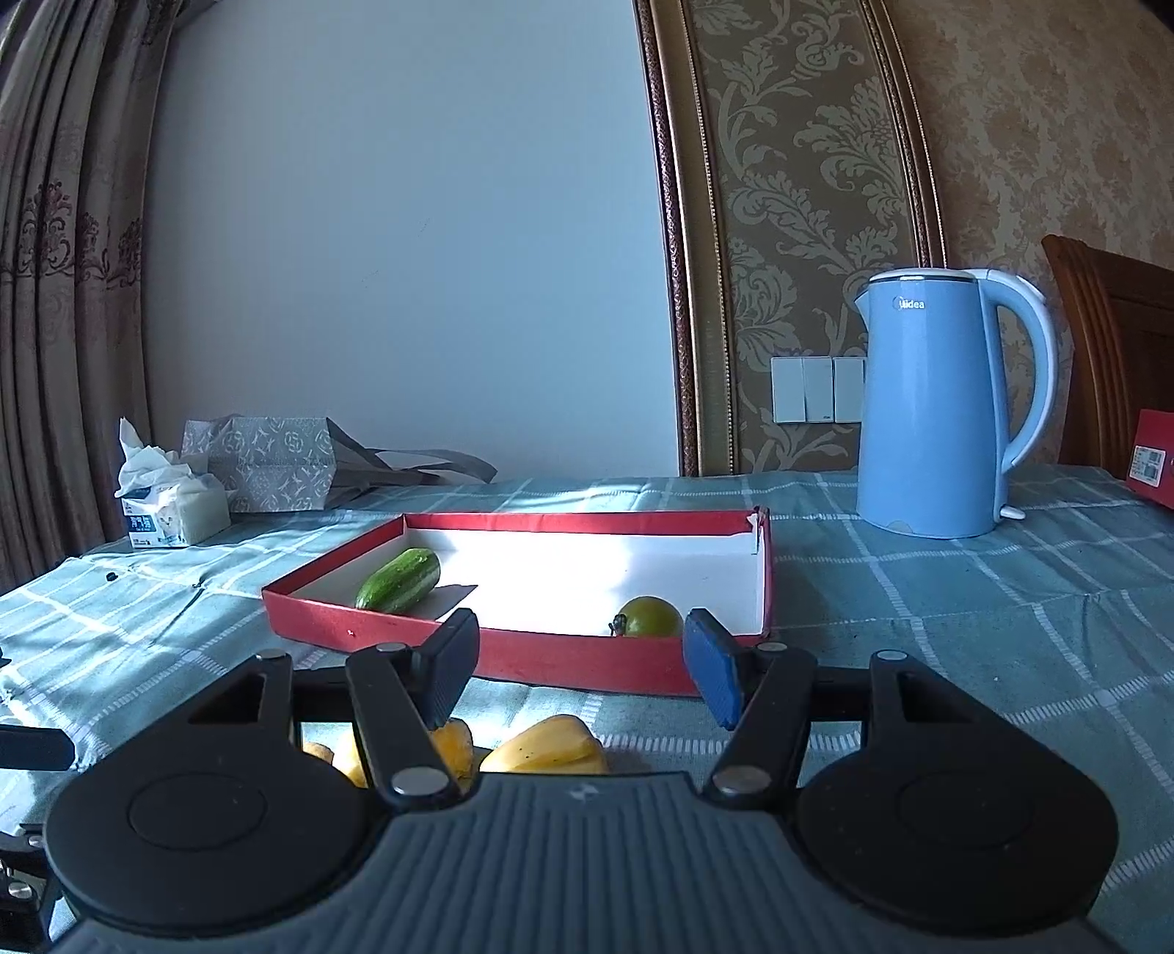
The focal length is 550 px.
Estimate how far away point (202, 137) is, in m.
0.866
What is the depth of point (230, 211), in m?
0.897
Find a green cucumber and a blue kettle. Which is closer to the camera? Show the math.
Green cucumber: pixel (409, 577), depth ≈ 35.0 cm
Blue kettle: pixel (939, 452), depth ≈ 39.2 cm
Compare the depths: 35.0 < 39.2
Closer to the camera: green cucumber
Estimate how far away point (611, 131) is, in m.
0.699
